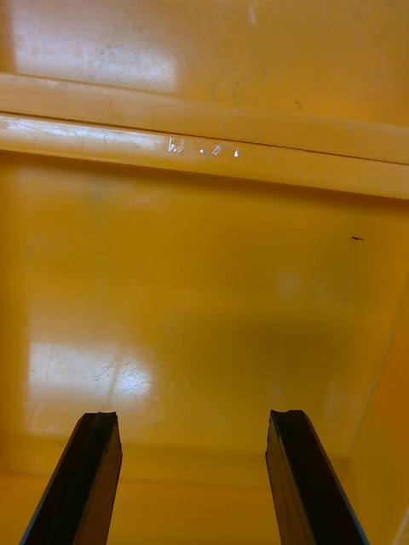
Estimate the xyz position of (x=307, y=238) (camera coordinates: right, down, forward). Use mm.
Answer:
(76, -17, 229)

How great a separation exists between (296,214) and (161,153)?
0.368 ft

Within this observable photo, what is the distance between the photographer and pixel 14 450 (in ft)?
0.928

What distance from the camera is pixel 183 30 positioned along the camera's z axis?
0.618 feet

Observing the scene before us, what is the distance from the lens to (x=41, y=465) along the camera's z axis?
28.9 centimetres

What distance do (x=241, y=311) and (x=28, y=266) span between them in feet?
0.503

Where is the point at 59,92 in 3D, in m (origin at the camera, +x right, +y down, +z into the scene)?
(-0.058, -0.072, 0.140)

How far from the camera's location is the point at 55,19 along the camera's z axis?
0.186 meters

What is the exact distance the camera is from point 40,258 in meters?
0.229

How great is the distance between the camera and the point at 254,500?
0.986 ft

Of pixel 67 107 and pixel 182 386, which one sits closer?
pixel 67 107

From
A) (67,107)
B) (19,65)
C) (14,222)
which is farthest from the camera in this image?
(14,222)

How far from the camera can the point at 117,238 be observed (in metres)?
0.225

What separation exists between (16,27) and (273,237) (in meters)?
0.196

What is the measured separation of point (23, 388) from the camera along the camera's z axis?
26.3 centimetres

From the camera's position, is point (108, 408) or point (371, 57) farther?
point (108, 408)

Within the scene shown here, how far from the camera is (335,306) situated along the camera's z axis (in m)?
0.246

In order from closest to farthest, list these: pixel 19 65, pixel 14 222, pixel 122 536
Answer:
pixel 19 65, pixel 14 222, pixel 122 536

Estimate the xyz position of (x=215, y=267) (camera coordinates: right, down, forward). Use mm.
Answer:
(13, 3, 234)

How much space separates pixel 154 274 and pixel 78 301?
0.192 feet

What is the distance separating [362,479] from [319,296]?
0.170 m

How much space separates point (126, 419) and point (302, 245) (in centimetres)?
19.7

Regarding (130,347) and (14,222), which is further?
(130,347)
